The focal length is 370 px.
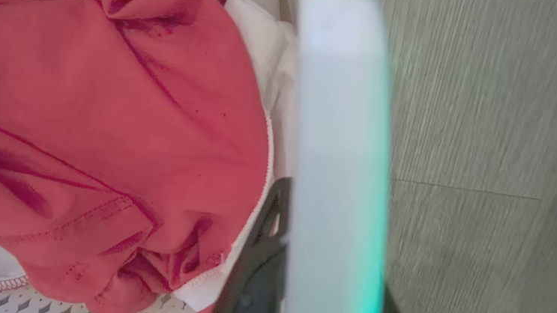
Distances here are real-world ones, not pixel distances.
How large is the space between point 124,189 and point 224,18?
0.279ft

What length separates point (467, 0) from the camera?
0.639ft

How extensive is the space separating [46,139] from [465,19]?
0.217 meters

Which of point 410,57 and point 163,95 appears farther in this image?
point 410,57

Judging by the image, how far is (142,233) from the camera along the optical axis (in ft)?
0.563

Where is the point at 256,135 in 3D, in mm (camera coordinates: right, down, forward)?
(-9, -9, 151)

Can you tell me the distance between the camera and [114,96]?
0.143 m

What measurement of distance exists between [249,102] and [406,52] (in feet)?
0.388

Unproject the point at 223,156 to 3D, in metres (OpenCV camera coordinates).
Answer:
(-0.023, 0.000, 0.154)

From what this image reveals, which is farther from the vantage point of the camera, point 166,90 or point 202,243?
point 202,243

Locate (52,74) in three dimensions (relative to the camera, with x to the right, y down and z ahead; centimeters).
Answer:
(-8.5, -3.1, 14.0)

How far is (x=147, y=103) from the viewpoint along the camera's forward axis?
144 mm

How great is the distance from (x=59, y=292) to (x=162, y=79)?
0.110 metres

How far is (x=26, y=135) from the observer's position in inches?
5.95

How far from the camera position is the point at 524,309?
0.282 metres

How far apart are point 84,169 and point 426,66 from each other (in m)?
0.188

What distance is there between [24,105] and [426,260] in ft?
0.841

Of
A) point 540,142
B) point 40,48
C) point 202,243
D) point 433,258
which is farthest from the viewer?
point 433,258

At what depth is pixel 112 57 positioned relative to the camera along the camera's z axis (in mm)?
140

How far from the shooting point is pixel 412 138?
232 mm

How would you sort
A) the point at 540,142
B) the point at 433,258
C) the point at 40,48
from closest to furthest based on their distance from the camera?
the point at 40,48
the point at 540,142
the point at 433,258

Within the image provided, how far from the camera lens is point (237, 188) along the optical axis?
16.0 cm

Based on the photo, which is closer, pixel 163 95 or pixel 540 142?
pixel 163 95
